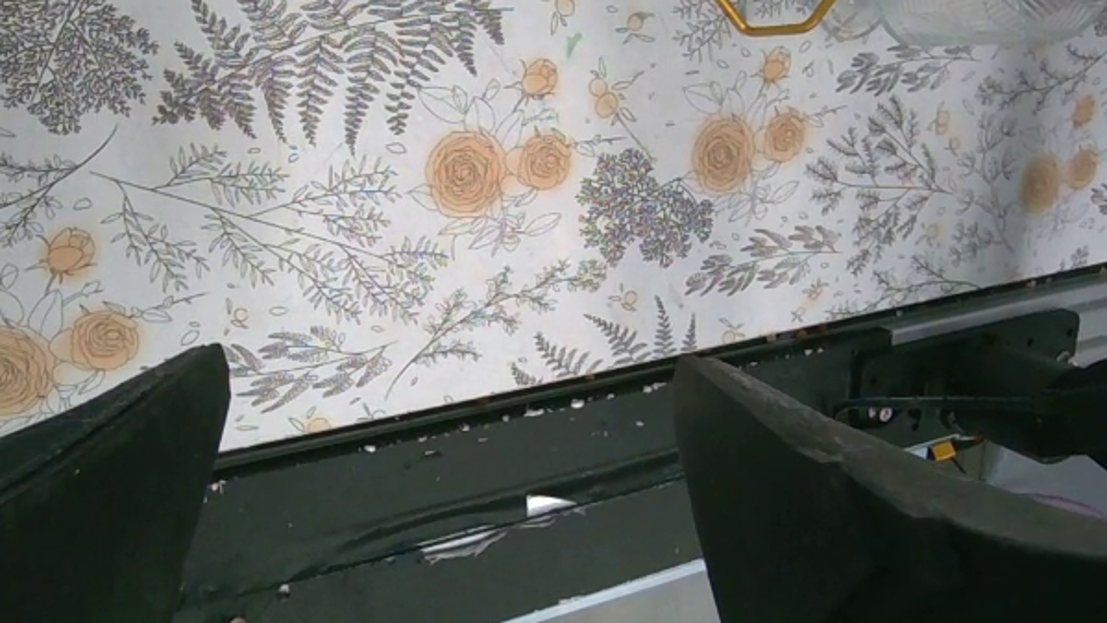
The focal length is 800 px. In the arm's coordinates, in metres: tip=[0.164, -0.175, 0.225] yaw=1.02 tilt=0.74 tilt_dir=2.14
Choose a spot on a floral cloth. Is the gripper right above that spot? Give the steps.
Floral cloth: pixel (322, 106)
Where the gripper would land: (270, 219)
Offset right in the image ≈ 0.025 m
Offset up in the image ≈ 0.048 m
Image right, in the arm's axes = (cos(yaw), sin(yaw)) = (cos(1.02), sin(1.02)) = (0.523, 0.852)
Image up, in the arm's axes = (-sin(yaw), cos(yaw)) = (-0.852, 0.523)
Move = offset right * image right + offset up * image up = 0.025 * (0.523, 0.852) + 0.048 * (-0.852, 0.523) = (-0.028, 0.046) m
New position = tip + move = (0.164, -0.175) + (-0.028, 0.046) = (0.136, -0.129) m
Length of the move = sqrt((-0.028)^2 + 0.046^2) = 0.054 m
Lined up (within 0.02 m)? 0.054 >= 0.02, so no
